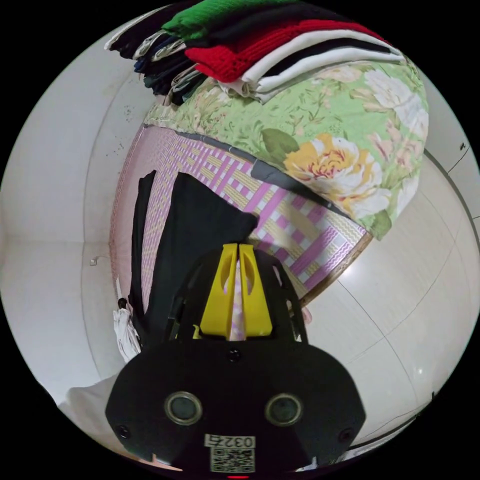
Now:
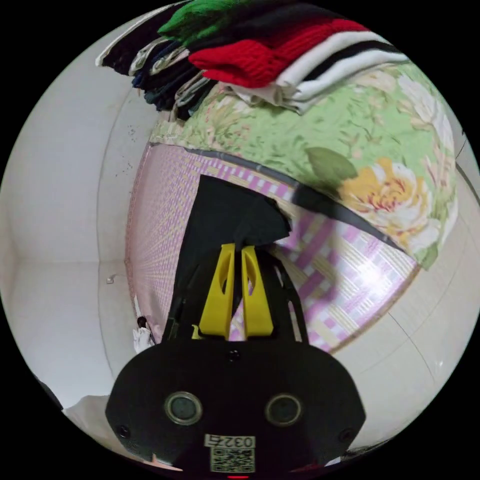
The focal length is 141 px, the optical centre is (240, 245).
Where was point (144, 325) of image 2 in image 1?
[124, 306]
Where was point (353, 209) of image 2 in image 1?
[298, 179]
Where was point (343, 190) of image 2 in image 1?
[287, 162]
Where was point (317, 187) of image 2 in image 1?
[269, 161]
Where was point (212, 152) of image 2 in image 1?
[196, 135]
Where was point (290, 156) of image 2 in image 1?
[251, 137]
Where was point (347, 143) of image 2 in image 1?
[292, 123]
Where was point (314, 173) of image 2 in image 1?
[266, 149]
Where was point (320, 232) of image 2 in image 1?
[272, 200]
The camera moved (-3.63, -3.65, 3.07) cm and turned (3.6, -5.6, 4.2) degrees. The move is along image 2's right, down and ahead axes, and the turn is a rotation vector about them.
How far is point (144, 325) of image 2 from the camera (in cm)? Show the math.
In image 1: (124, 306)
Lens distortion: too large to triangulate
Depth by eye ≈ 99.7 cm
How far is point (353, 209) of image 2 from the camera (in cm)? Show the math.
In image 1: (298, 179)
Lens distortion: too large to triangulate
Depth by eye ≈ 10.7 cm
